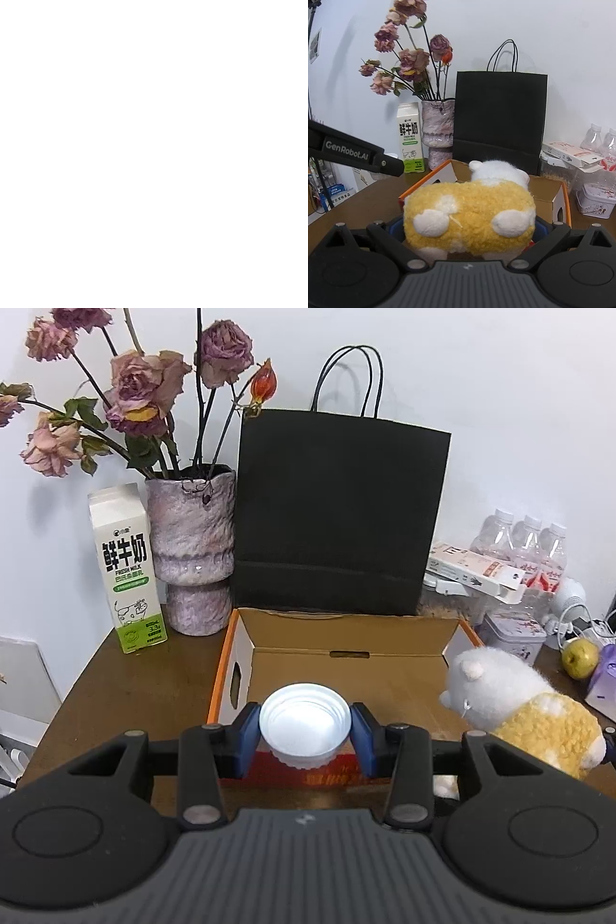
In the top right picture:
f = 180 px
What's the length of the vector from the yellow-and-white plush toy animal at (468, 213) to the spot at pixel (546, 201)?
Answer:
approx 0.412 m
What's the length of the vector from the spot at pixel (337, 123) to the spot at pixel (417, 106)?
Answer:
approx 1.025 m
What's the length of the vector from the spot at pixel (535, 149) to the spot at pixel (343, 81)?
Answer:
approx 1.234 m
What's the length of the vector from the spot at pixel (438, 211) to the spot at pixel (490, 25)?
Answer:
approx 0.587 m
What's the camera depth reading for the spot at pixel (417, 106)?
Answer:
It's about 0.550 m away.
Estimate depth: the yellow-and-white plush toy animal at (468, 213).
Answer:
I'd estimate 0.091 m.
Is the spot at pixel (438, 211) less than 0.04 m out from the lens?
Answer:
No.
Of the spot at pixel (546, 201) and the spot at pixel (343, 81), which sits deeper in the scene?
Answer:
Farther: the spot at pixel (343, 81)
